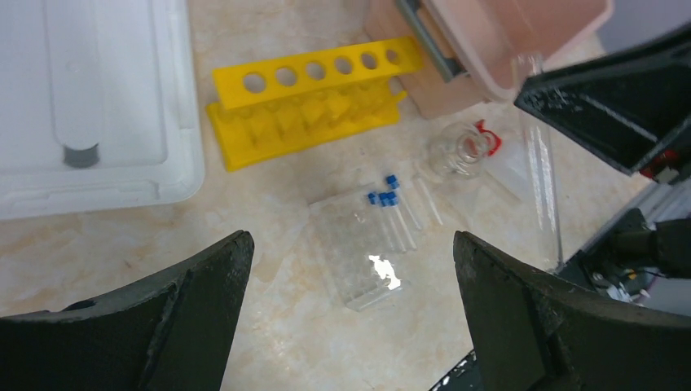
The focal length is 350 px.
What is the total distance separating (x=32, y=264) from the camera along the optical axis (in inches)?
12.42

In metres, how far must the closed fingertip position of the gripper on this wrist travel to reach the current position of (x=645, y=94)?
0.18

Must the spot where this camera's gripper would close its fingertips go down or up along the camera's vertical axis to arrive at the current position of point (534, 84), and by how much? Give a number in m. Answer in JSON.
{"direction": "up", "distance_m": 0.088}

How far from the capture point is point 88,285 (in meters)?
0.33

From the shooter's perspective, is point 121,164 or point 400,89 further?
point 400,89

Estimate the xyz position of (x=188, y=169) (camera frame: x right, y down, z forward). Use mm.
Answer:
(-171, -27, 368)

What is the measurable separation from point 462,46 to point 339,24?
7.57 inches

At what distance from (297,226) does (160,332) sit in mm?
335

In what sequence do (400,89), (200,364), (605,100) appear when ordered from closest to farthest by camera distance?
(200,364) < (605,100) < (400,89)

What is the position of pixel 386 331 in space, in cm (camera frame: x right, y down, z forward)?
(4.4, 17.0, 43.8)

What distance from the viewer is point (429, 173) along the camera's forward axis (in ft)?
1.63

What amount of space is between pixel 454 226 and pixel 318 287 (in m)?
0.21

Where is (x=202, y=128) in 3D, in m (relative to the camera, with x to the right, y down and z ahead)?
(-0.165, -0.075, 0.389)

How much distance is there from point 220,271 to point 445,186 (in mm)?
431

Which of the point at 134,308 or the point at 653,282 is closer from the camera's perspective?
the point at 134,308

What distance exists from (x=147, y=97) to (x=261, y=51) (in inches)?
5.58

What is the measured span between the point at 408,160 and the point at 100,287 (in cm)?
37.9

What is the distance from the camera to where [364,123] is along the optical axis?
452 millimetres

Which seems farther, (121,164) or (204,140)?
(204,140)

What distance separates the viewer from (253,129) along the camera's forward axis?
1.300 feet

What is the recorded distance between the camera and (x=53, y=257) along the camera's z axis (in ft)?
1.06

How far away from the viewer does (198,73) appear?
1.298 ft

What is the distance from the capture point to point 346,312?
16.61 inches

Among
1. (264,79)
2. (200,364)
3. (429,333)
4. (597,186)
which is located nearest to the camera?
(200,364)

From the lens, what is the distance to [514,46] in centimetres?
58.6

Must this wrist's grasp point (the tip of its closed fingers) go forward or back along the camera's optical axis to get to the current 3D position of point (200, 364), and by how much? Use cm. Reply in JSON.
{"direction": "back", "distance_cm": 5.0}

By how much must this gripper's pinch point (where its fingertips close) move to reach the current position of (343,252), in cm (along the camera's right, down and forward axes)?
(-0.9, 5.1, 28.0)
